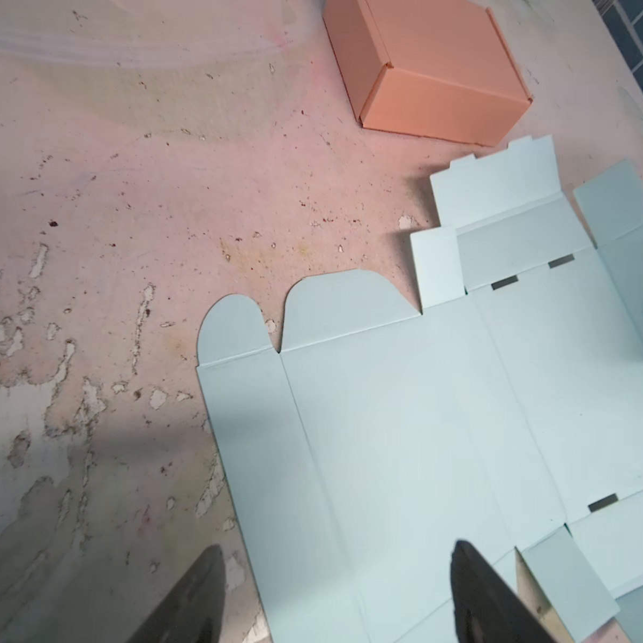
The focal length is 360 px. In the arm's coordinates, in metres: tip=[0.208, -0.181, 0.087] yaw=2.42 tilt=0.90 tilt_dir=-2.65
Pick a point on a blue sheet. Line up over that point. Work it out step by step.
Blue sheet: pixel (419, 417)
Where the gripper would land: (258, 535)
Gap right in the picture ≈ 0.091 m
Gap up in the picture ≈ 0.057 m
Picture right, in the arm's axes = (cos(yaw), sin(yaw)) = (cos(2.42), sin(2.42)) = (-0.751, 0.661)
Picture up, in the arm's axes = (-sin(yaw), cos(yaw)) = (-0.661, -0.751)
Move = gap right × picture right + gap up × picture up = 0.091 × (-0.751, 0.661) + 0.057 × (-0.661, -0.751) = (-0.106, 0.017) m
Goal = tip + move = (0.208, -0.181) + (-0.106, 0.017) = (0.102, -0.164) m
Length of the move = √((-0.106)² + 0.017²) = 0.107 m
Lined up before moving (within 0.02 m)? 0.107 ≥ 0.02, so no
